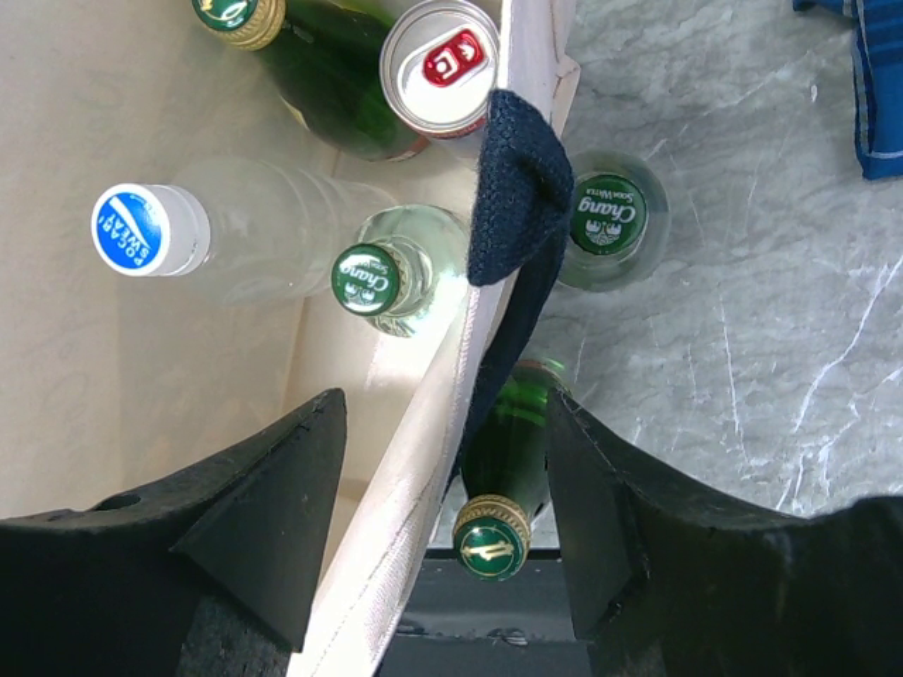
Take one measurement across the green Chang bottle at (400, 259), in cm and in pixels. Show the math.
Real size ≈ 5.8 cm
Edge pixels: (400, 206), (400, 336)
Size in the image = 336 - 206 = 130 px
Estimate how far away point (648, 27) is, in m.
0.33
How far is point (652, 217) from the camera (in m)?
0.22
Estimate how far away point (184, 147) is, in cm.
23.8
